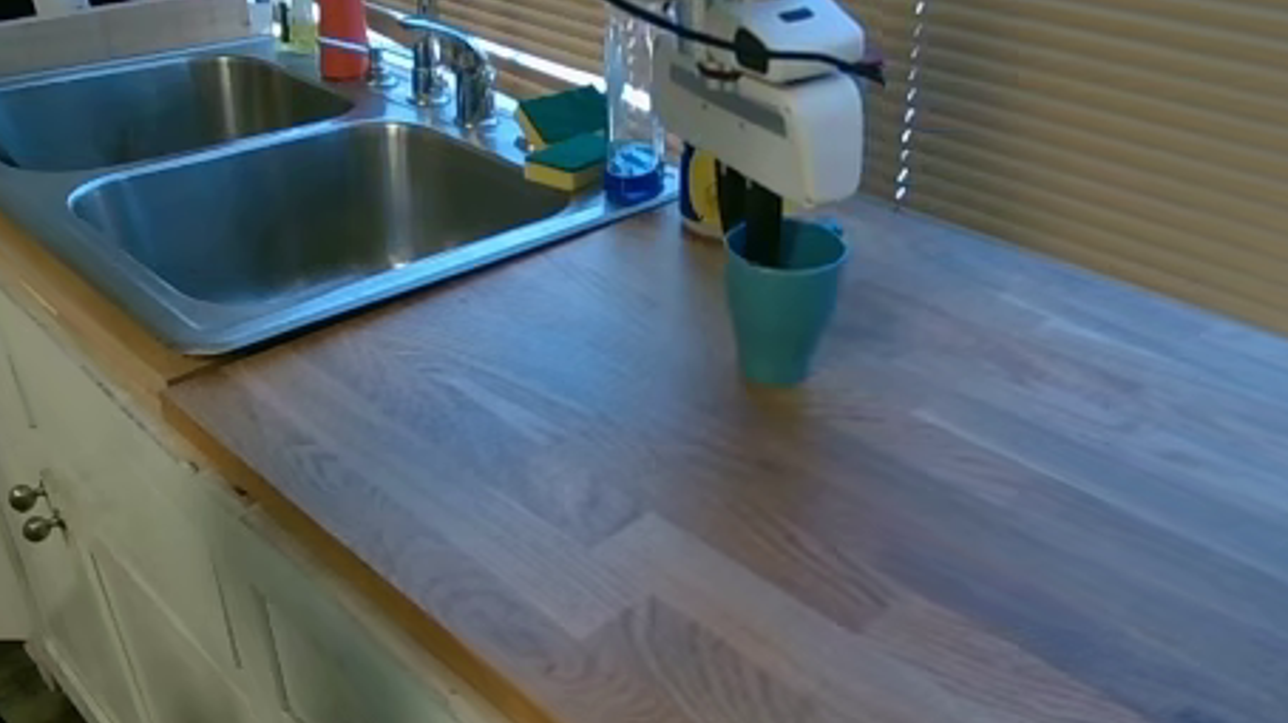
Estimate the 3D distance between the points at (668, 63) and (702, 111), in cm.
4.9
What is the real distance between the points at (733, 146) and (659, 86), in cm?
9.9
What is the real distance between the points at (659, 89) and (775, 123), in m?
0.146
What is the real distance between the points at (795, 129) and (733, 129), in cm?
8.3
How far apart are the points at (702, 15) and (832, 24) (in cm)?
7.7
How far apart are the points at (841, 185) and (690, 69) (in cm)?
15.4
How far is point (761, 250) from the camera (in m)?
0.761
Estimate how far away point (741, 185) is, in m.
0.743
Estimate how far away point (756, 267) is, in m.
0.768
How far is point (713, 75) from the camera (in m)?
0.690
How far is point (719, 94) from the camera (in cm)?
72.2
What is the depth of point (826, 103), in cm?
63.6
